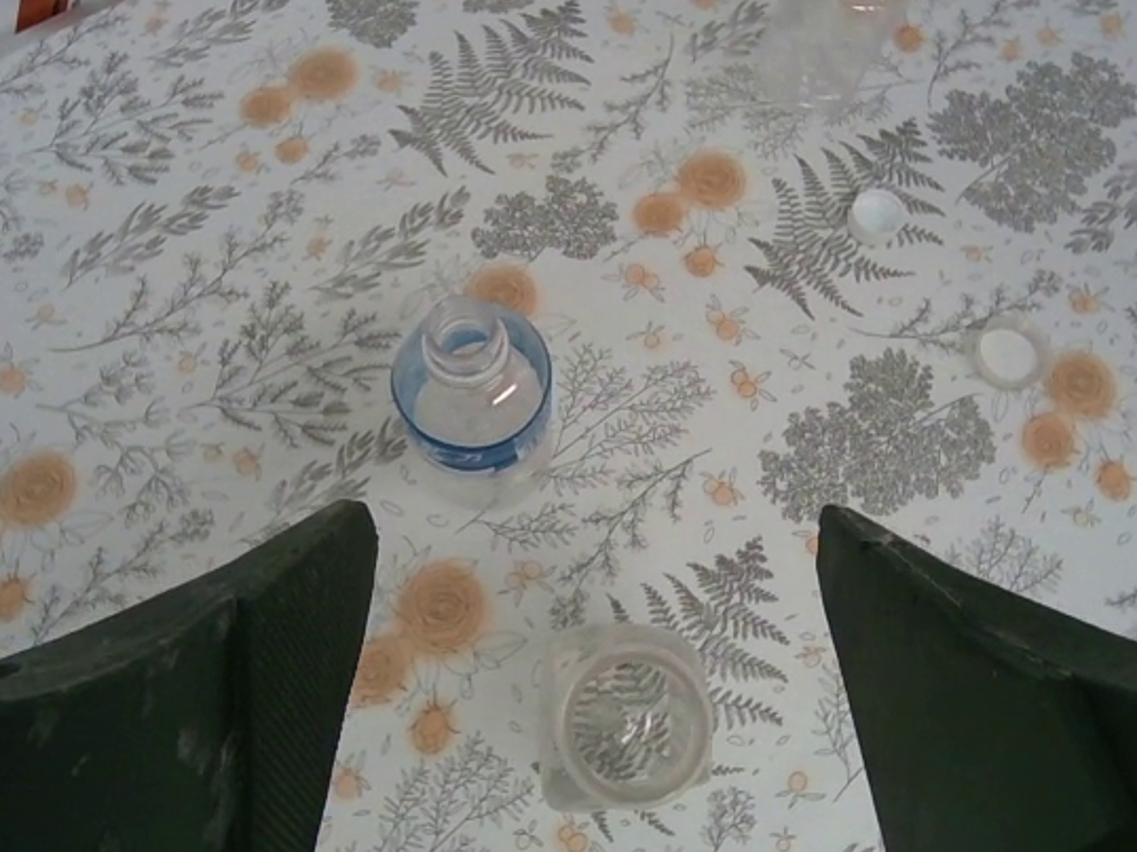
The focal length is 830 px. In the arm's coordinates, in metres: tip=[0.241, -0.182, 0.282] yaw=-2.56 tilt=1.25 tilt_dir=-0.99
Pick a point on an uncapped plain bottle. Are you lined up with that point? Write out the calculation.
Uncapped plain bottle: pixel (626, 719)
Spot straight below the gripper: (587, 660)
Gap right in the picture ≈ 0.009 m
Gap up in the picture ≈ -0.031 m
Picture right, in the arm's axes = (cos(yaw), sin(yaw)) = (cos(-2.56), sin(-2.56)) = (-0.836, -0.549)
Picture up, in the arm's axes = (-sin(yaw), cos(yaw)) = (0.549, -0.836)
Move = gap right * picture right + gap up * picture up = 0.009 * (-0.836, -0.549) + (-0.031) * (0.549, -0.836) = (-0.025, 0.021) m
New position = tip + move = (0.241, -0.182) + (-0.025, 0.021) = (0.216, -0.161) m
Length of the move = sqrt((-0.025)^2 + 0.021^2) = 0.033 m
Lined up (within 0.02 m)? 0.033 >= 0.02, so no
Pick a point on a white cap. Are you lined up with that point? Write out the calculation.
White cap: pixel (878, 212)
Spot straight below the gripper: (587, 660)
Gap right in the picture ≈ 0.166 m
Gap up in the picture ≈ 0.251 m
Picture right, in the arm's axes = (cos(yaw), sin(yaw)) = (cos(-2.56), sin(-2.56)) = (-0.836, -0.549)
Picture up, in the arm's axes = (-sin(yaw), cos(yaw)) = (0.549, -0.836)
Move = gap right * picture right + gap up * picture up = 0.166 * (-0.836, -0.549) + 0.251 * (0.549, -0.836) = (-0.001, -0.301) m
New position = tip + move = (0.241, -0.182) + (-0.001, -0.301) = (0.240, -0.483) m
Length of the move = sqrt((-0.001)^2 + (-0.301)^2) = 0.301 m
Lined up (within 0.02 m)? 0.301 >= 0.02, so no
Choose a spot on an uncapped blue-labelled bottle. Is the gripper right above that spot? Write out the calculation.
Uncapped blue-labelled bottle: pixel (472, 396)
Spot straight below the gripper: (587, 660)
Gap right in the picture ≈ -0.044 m
Gap up in the picture ≈ 0.081 m
Picture right, in the arm's axes = (cos(yaw), sin(yaw)) = (cos(-2.56), sin(-2.56)) = (-0.836, -0.549)
Picture up, in the arm's axes = (-sin(yaw), cos(yaw)) = (0.549, -0.836)
Move = gap right * picture right + gap up * picture up = -0.044 * (-0.836, -0.549) + 0.081 * (0.549, -0.836) = (0.081, -0.044) m
New position = tip + move = (0.241, -0.182) + (0.081, -0.044) = (0.322, -0.226) m
Length of the move = sqrt(0.081^2 + (-0.044)^2) = 0.092 m
Lined up (within 0.02 m)? 0.092 >= 0.02, so no
